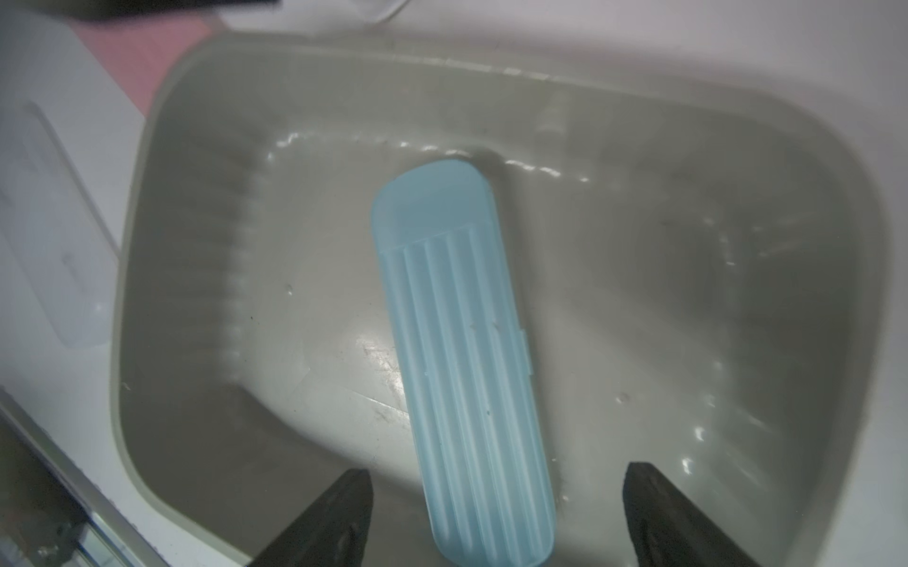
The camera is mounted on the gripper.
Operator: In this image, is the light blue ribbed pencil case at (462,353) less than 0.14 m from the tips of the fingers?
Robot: Yep.
